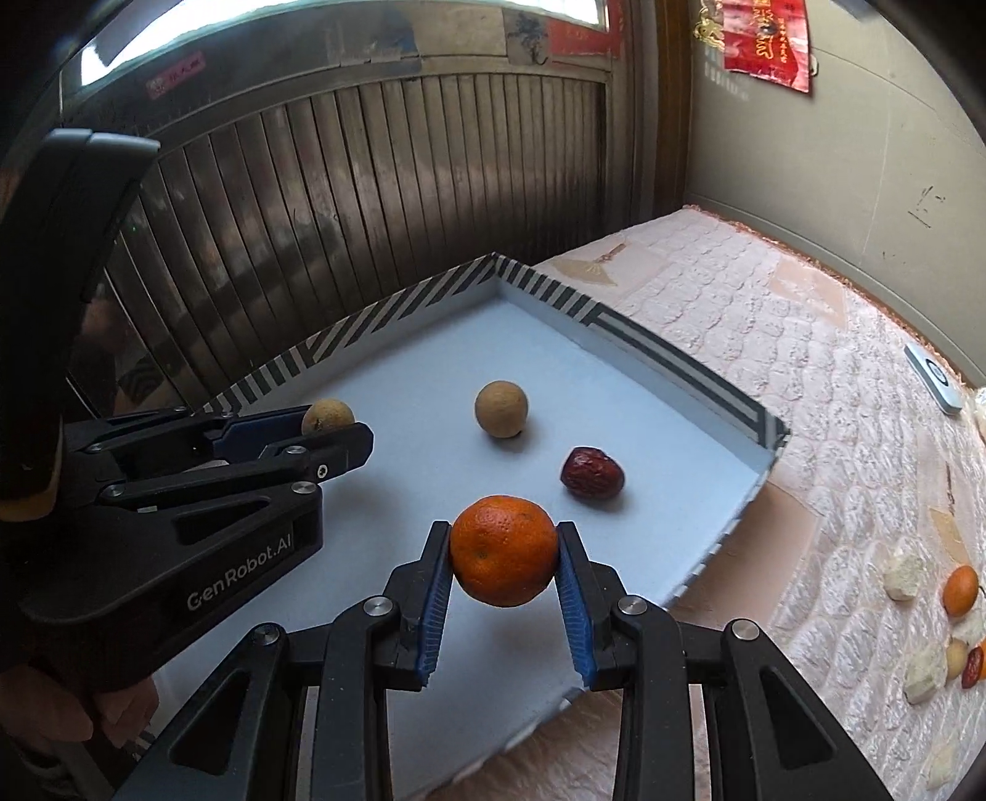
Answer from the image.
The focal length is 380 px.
which direction in depth does the orange near 505,540 travel to get to the brown fruit near 590,474: farther from the camera or closer to it?
Answer: farther
Is the brown fruit near 590,474 too wide for a 1.3 centimeters grip?
Answer: yes
Does the orange near 505,540 measure under 1.7 centimeters across?
Answer: no
